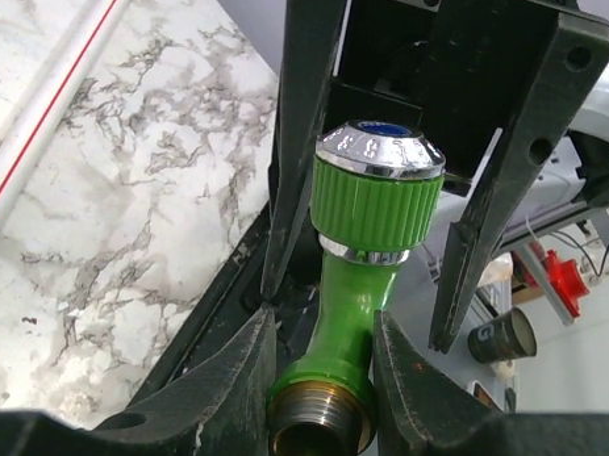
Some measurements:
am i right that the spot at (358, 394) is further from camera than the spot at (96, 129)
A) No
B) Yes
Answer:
A
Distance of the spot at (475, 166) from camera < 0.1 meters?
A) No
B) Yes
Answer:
A
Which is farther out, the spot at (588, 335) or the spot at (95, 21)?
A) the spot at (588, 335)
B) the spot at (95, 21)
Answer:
A
